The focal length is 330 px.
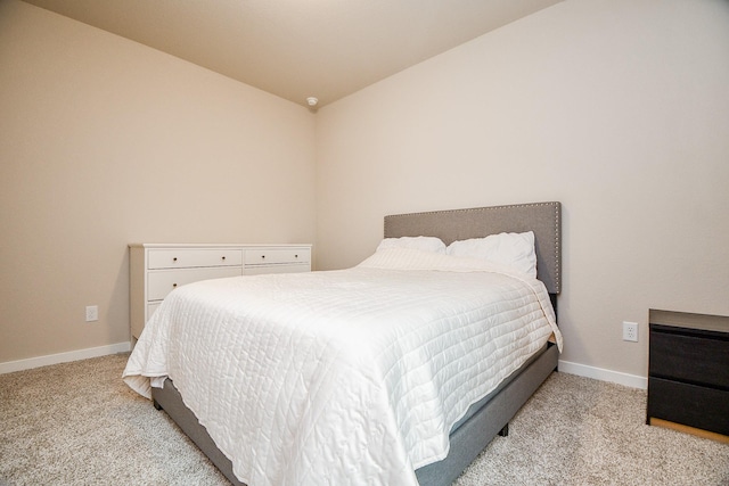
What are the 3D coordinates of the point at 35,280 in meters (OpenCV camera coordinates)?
(-2.25, 0.26, 2.22)

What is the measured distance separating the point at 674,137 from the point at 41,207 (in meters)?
3.96

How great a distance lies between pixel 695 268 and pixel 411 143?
6.89 feet

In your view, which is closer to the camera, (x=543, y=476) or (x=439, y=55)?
(x=543, y=476)

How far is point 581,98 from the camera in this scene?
2062mm

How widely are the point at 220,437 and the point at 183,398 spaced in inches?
13.3

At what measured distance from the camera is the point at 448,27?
2.41m

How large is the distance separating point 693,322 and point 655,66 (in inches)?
55.4

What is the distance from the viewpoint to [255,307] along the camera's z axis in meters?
1.08

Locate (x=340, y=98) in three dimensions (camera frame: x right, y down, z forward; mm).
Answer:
(-272, -1604, 3605)

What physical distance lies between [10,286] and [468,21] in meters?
3.61

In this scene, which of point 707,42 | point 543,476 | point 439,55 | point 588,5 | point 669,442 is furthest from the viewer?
point 439,55

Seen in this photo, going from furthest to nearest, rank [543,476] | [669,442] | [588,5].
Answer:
[588,5]
[669,442]
[543,476]

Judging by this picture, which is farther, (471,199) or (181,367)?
(471,199)

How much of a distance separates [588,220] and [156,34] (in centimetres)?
336

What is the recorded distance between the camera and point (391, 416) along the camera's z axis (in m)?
0.70

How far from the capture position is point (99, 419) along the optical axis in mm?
1523

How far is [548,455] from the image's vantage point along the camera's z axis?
4.13 ft

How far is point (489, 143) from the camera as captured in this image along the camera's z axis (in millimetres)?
2482

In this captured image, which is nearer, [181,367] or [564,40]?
[181,367]

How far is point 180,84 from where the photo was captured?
2.84 metres

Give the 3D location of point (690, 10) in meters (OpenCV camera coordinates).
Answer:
(1.75, -1.25, 1.74)

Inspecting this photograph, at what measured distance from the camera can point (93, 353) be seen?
2.43 metres
